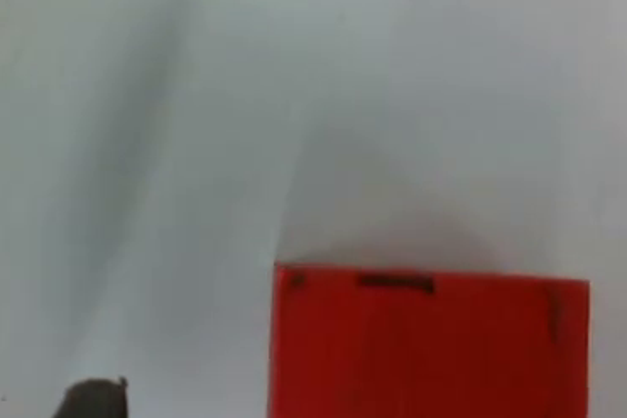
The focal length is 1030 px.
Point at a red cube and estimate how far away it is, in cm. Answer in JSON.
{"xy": [426, 407], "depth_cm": 16.5}
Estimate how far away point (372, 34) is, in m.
0.220
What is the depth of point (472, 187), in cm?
21.5
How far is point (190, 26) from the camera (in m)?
0.224
